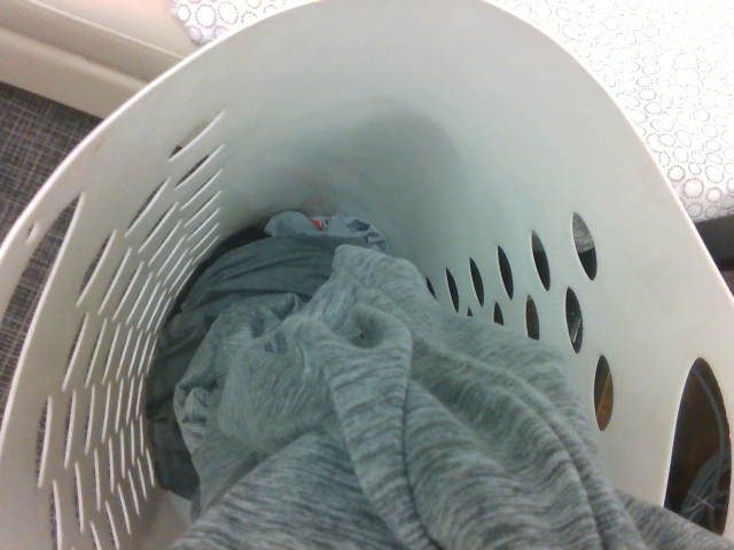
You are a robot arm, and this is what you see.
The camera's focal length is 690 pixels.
(1) What is the distance between the camera and the spot at (685, 165)? I need it in centimetres.
Solution: 57.4 centimetres or so.
(2) distance camera the spot at (678, 159)
I need it in centimetres.
Solution: I'd say 57.3 centimetres.
(3) How far is the spot at (678, 159) from the spot at (572, 30)? I need it in centimetres.
Solution: Looks like 13.6 centimetres.
(4) How far does the spot at (572, 30) lie from the point of view of this shot? I need it in centimetres.
Solution: Roughly 56.0 centimetres from the viewpoint.
